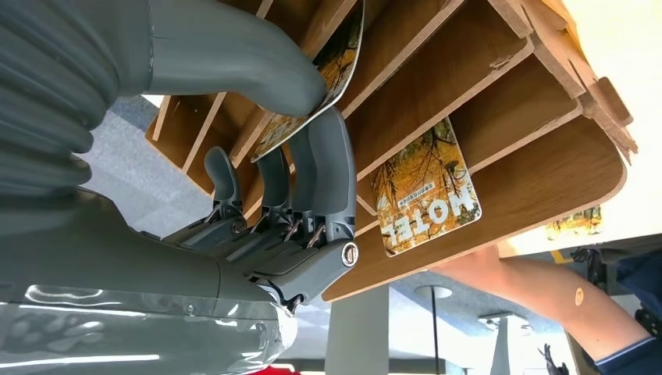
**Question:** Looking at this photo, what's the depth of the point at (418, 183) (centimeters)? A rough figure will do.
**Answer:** 14 cm.

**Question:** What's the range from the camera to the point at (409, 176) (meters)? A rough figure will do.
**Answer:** The camera is 0.15 m from the point at (409, 176).

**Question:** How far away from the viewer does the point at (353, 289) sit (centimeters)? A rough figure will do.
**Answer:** Roughly 19 cm.

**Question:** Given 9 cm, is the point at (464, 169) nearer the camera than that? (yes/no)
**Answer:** No

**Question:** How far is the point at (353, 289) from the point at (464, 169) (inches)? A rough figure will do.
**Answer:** 4 in

